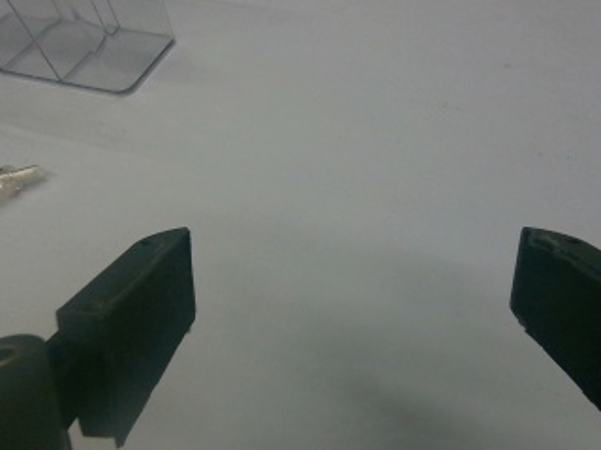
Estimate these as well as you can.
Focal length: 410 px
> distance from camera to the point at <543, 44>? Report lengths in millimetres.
236 millimetres
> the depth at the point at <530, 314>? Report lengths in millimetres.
88 millimetres
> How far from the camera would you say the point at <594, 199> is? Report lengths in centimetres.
17.1 centimetres
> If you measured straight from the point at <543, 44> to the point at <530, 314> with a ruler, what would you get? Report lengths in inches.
8.5 inches
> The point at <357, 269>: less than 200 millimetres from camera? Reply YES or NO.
YES
